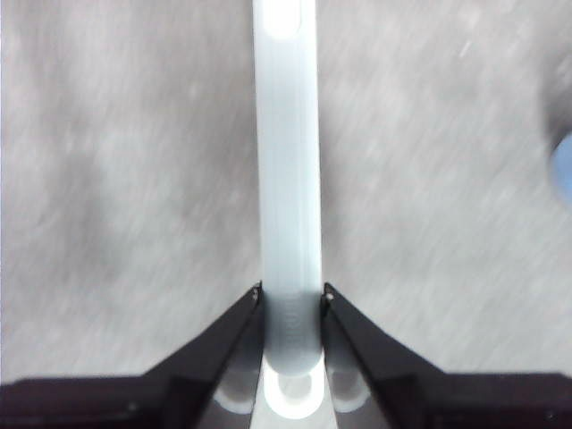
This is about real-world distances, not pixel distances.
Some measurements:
Input: Estimate the distance that separates the spot at (223, 26) and the spot at (436, 82).
Output: That's roughly 140 mm.
Input: Please tell me the depth of the spot at (436, 82) as seen from the camera.
Output: I'd say 266 mm.
Input: How far is the spot at (173, 53) from where the picture was taken?
Output: About 243 mm from the camera.
Input: What's the camera's distance to the spot at (223, 26)?
Output: 252 mm from the camera.
Input: What depth does the camera see the spot at (340, 216) at?
Output: It's about 238 mm away.
Input: Which is further into the scene, the spot at (356, 38) or the spot at (305, 184)?
Output: The spot at (356, 38), it's more distant.
